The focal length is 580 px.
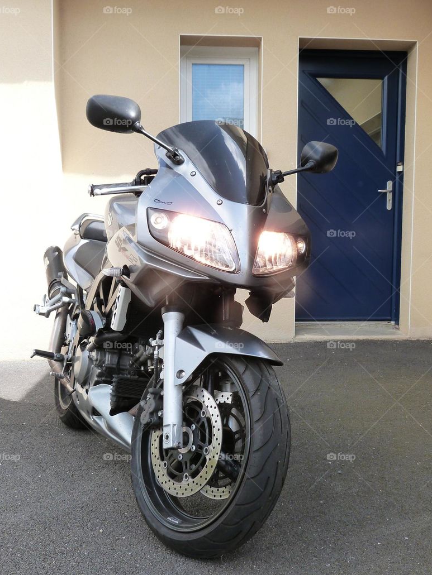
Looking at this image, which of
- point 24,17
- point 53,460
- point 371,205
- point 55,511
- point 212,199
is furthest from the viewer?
point 371,205

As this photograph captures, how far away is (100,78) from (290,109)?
1.79 metres

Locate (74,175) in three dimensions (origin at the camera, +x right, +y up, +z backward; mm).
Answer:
(-1310, 1041, -5385)

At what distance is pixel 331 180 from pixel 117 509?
4480 mm

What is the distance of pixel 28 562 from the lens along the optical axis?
5.95ft

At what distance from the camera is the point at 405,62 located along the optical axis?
589cm

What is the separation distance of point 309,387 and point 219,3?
12.2 ft

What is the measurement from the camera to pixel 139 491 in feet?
6.48

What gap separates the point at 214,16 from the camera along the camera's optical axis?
5456mm

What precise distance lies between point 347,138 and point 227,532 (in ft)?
16.4

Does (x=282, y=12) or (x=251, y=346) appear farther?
(x=282, y=12)

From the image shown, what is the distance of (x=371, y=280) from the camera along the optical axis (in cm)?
601

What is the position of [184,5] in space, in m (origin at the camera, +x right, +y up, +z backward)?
(-0.29, 2.60, -5.43)

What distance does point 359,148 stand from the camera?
5957 mm

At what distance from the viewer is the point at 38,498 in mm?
2323

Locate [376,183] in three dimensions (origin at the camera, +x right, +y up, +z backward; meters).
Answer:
(1.65, 1.07, -5.96)

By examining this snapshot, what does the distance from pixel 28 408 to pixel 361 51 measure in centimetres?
465

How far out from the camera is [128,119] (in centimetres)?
170

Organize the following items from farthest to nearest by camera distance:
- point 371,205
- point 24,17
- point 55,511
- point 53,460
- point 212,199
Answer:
point 371,205, point 24,17, point 53,460, point 55,511, point 212,199

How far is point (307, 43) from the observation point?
5656 millimetres

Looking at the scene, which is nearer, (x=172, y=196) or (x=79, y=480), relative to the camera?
(x=172, y=196)

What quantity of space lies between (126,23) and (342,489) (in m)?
4.67
